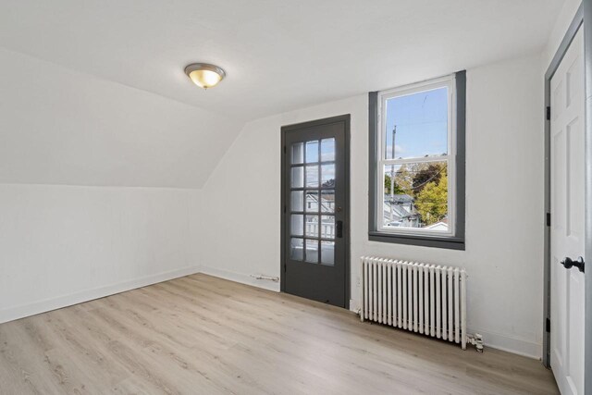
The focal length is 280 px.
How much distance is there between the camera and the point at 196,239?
5.04 m

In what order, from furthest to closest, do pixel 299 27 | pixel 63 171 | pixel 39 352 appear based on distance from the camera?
1. pixel 63 171
2. pixel 39 352
3. pixel 299 27

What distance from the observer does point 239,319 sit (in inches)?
121

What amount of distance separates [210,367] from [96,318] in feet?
5.83

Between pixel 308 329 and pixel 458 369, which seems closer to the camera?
pixel 458 369

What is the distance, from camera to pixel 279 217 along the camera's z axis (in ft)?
13.0

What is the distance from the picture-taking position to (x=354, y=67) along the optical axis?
256cm

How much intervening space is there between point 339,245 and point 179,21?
2.70m

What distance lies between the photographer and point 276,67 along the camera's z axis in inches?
101

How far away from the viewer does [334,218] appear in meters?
3.48

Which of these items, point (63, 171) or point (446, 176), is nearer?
point (446, 176)

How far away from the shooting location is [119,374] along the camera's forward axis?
6.98ft

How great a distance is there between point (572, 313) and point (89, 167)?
473 cm

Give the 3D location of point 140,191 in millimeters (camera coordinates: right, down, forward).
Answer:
(-2403, -100, 4277)

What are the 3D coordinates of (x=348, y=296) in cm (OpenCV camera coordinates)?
(63, 119, 333)

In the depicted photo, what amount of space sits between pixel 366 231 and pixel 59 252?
3.78 metres

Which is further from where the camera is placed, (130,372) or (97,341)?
(97,341)

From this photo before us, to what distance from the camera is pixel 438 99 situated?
2873mm

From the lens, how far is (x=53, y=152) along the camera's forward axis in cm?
305

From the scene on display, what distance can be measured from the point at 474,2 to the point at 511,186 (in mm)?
1528

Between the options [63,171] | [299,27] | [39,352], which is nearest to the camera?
[299,27]

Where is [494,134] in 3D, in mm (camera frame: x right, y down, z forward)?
(1786, -566, 2498)

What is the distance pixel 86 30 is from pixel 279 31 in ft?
4.48
